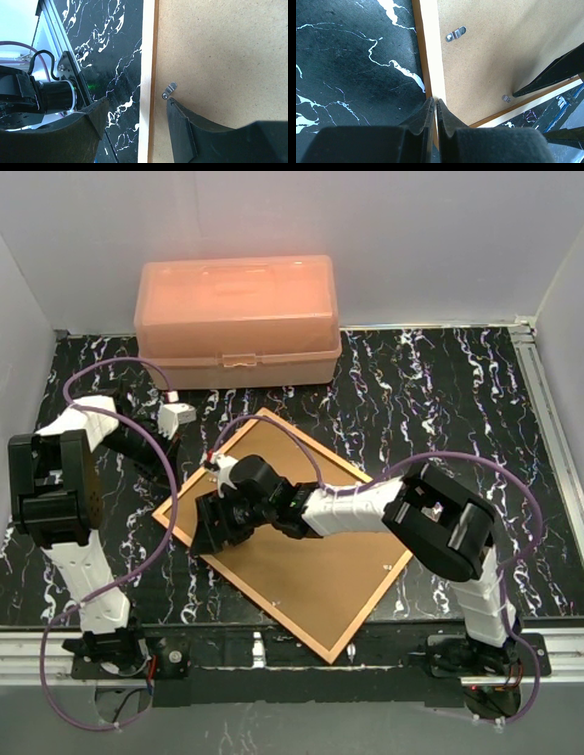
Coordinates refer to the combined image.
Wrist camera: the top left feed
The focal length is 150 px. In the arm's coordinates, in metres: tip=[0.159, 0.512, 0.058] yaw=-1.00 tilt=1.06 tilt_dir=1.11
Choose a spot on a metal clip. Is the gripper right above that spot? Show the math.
Metal clip: pixel (168, 91)
Spot straight below the gripper: (149, 98)
Offset right in the image ≈ 0.023 m
Offset up in the image ≈ 0.009 m
Image right, in the arm's axes = (cos(yaw), sin(yaw)) = (cos(-1.00), sin(-1.00)) = (0.540, -0.841)
Image up, in the arm's axes = (-sin(yaw), cos(yaw)) = (0.841, 0.540)
Move = offset right · image right + offset up · image up = 0.023 · (0.540, -0.841) + 0.009 · (0.841, 0.540) = (0.020, -0.014) m
Goal = tip + move = (0.159, 0.512) + (0.020, -0.014) = (0.179, 0.498) m
Distance to move = √(0.020² + (-0.014)²) = 0.024 m
Lined up (within 0.02 m)? 0.024 ≥ 0.02, so no
